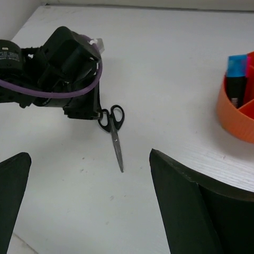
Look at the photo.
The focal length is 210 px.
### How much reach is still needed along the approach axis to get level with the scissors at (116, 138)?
about 196mm

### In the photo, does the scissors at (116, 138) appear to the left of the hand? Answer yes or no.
no

